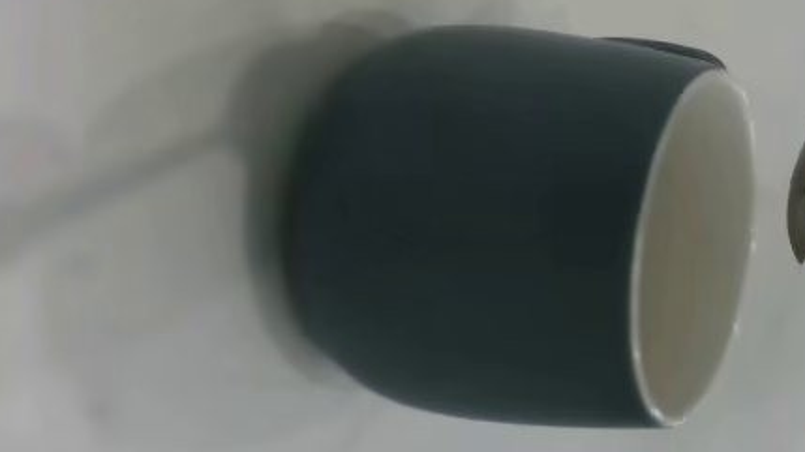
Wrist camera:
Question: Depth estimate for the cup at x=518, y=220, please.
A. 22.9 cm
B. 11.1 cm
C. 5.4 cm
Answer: A.

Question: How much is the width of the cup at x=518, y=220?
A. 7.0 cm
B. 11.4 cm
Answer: B.

